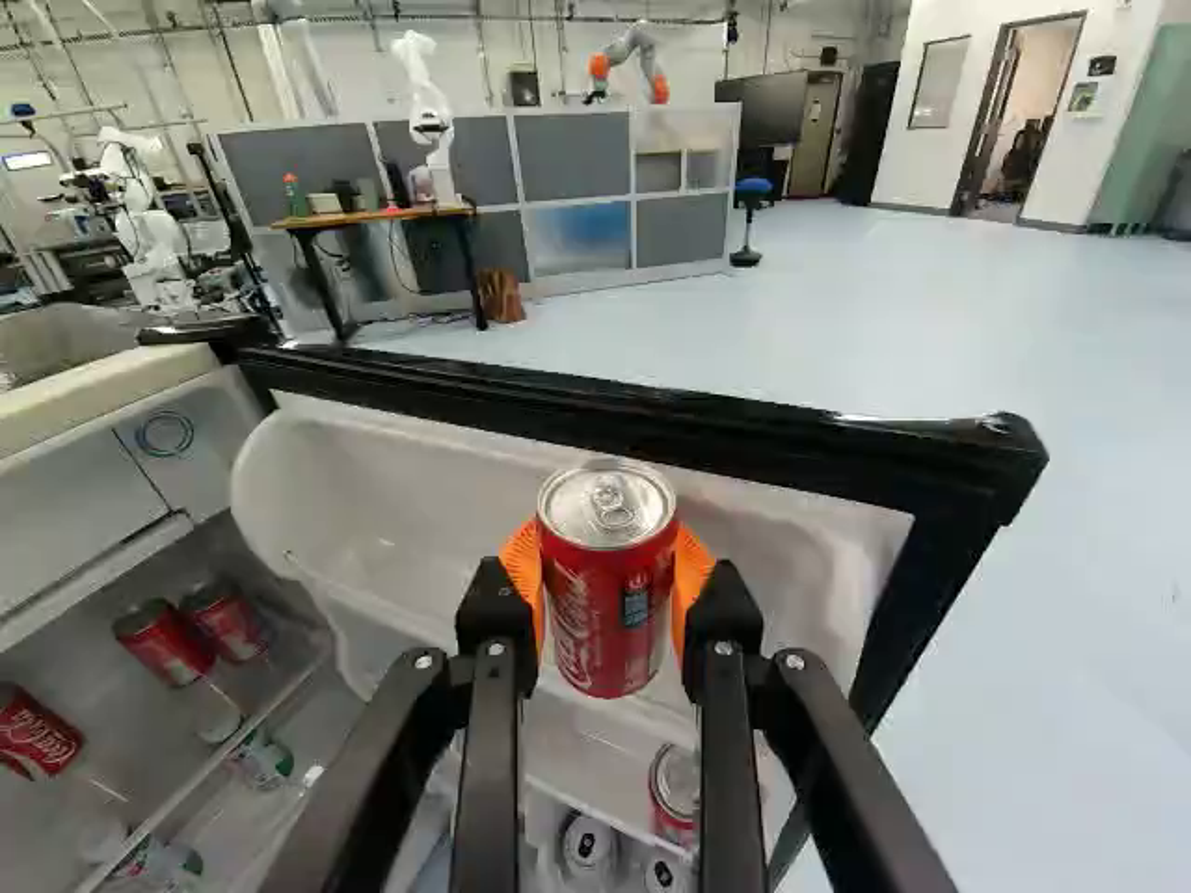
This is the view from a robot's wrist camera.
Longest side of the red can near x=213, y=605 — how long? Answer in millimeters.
about 106mm

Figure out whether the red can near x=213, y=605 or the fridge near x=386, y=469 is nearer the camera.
the fridge

